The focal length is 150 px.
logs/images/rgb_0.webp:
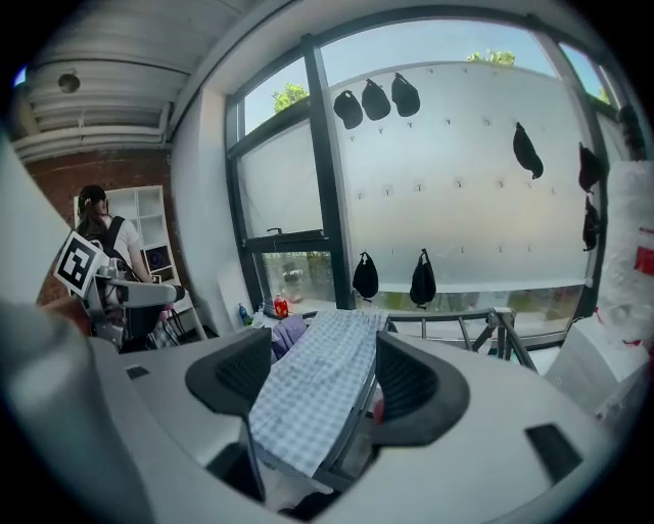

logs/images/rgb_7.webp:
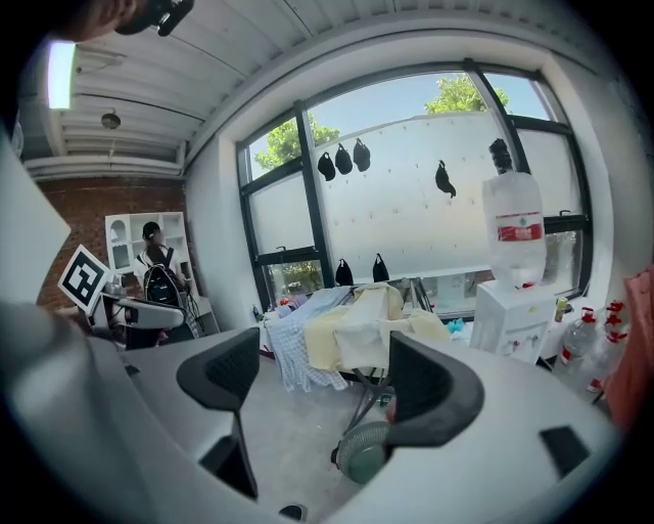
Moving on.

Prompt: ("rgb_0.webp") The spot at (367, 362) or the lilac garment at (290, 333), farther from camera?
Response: The lilac garment at (290, 333), it's more distant.

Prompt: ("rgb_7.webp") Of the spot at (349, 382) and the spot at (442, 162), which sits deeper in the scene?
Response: The spot at (349, 382) is the more distant one.

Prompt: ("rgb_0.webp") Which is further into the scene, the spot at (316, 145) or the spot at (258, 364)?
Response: The spot at (316, 145) is farther.

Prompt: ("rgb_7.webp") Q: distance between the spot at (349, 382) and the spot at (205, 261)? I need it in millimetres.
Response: About 2172 mm.

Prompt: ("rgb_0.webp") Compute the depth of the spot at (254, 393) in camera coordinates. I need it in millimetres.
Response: 66 mm or so.

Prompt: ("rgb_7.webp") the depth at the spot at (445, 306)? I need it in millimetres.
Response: I'd say 1049 mm.

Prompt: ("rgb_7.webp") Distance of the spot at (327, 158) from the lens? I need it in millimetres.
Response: It's 1194 mm away.

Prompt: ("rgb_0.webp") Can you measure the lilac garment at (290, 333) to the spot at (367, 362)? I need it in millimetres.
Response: It comes to 292 mm.

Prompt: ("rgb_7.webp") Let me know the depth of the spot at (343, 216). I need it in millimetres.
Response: It's roughly 1255 mm from the lens.

